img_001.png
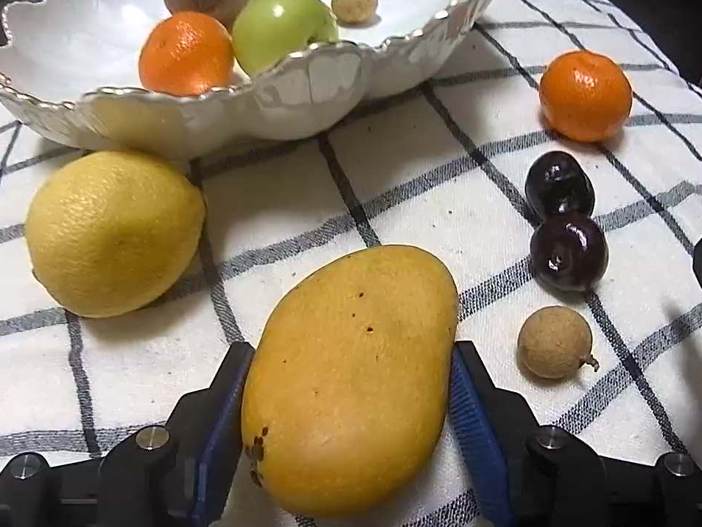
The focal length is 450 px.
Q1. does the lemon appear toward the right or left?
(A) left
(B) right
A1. A

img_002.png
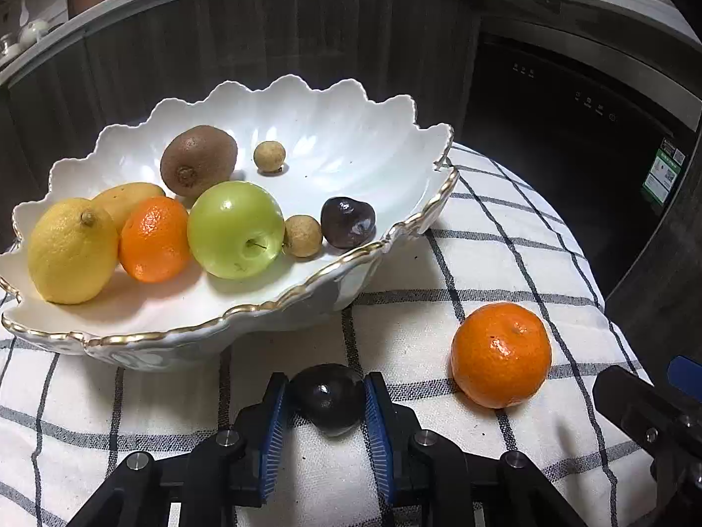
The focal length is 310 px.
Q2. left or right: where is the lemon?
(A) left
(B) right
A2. A

